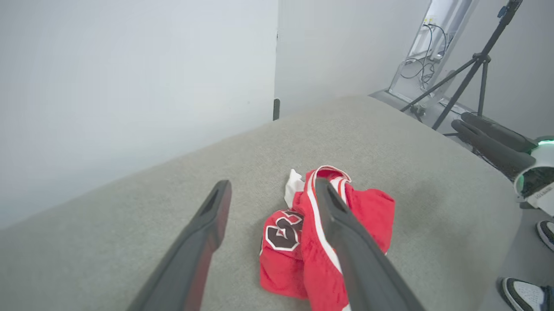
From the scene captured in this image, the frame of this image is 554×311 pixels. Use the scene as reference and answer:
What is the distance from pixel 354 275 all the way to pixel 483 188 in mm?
500

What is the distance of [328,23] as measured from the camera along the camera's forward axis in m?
0.765

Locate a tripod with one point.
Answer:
(475, 60)

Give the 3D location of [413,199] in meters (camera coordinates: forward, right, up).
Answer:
(0.355, 0.235, -0.084)

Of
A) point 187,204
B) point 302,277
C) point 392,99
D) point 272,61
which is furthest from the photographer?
point 392,99

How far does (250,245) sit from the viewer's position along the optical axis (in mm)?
288

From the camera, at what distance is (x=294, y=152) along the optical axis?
40.8 cm

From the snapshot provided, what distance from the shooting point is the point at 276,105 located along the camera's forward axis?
822mm

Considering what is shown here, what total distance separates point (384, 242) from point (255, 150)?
261 millimetres

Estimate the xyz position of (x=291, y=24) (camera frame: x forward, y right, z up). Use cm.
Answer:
(67.3, 5.0, 40.4)

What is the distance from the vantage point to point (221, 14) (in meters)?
0.473

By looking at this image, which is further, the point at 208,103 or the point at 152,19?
the point at 208,103

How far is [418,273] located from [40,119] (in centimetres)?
68.8

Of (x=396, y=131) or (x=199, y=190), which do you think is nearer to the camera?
(x=199, y=190)

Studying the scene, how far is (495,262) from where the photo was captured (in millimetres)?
307

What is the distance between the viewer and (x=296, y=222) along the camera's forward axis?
25.1cm

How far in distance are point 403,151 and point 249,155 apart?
1.027ft

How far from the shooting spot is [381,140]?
44.8 cm

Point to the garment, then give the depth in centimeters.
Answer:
(285, 258), 23.8 centimeters
